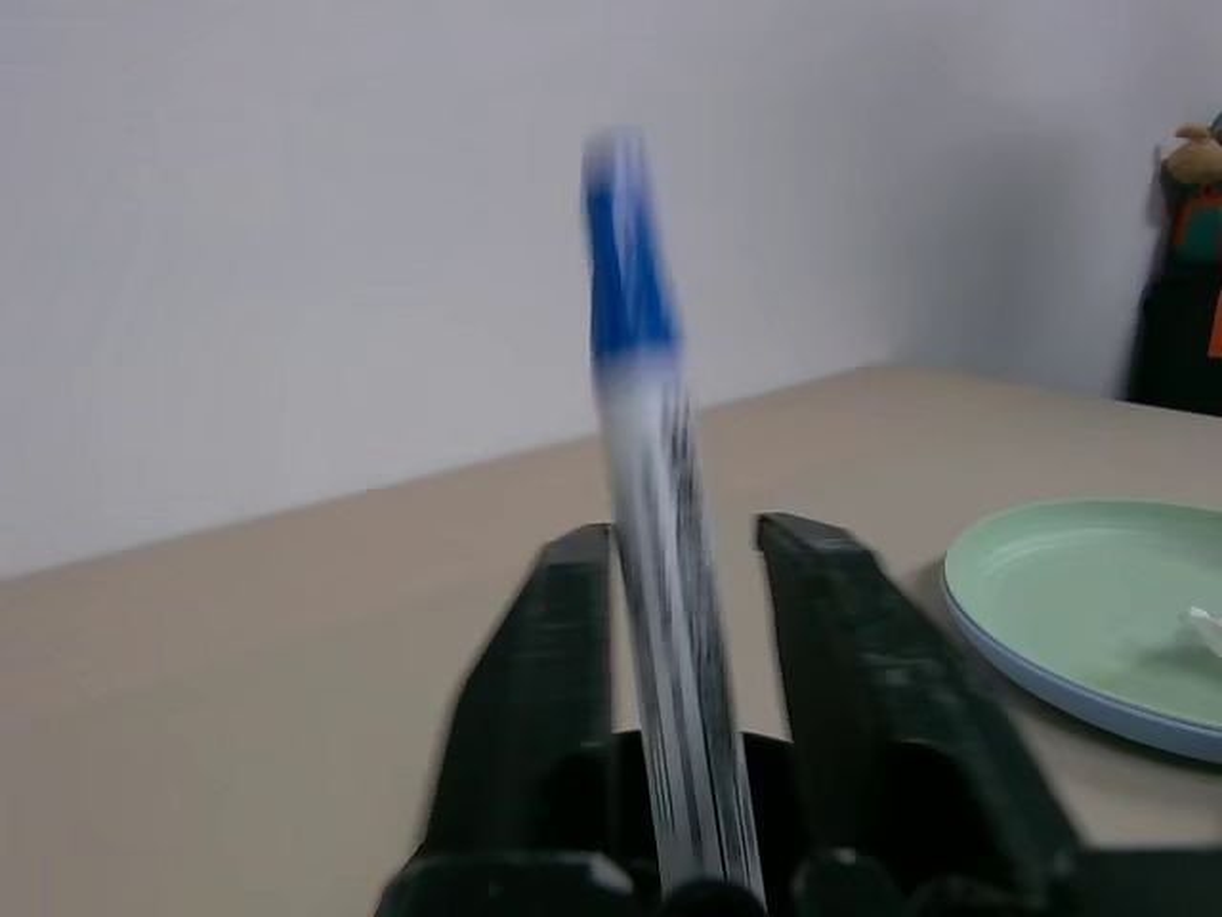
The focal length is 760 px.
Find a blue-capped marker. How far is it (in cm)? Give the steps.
Pixel: (694, 744)
Edges: (617, 525), (702, 514)
Span in pixels = √((702 − 617)² + (525 − 514)²) = 86 px
Physical span ≈ 1.2 cm
Depth = focal length × physical span ÷ span in pixels = 760 × 1.2 ÷ 86 = 10.6 cm
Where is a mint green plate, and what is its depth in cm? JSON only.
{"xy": [1072, 593], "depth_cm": 37.5}
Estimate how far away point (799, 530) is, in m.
0.100
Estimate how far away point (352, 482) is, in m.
0.590
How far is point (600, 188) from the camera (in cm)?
11.9
